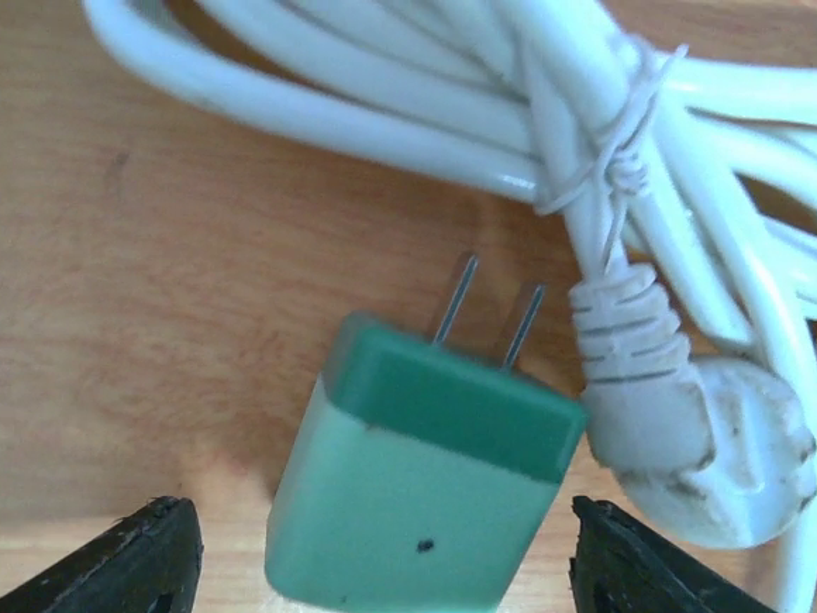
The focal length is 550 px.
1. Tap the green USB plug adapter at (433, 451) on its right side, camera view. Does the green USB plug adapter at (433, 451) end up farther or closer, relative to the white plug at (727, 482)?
farther
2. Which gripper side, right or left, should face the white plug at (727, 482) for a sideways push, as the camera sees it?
right
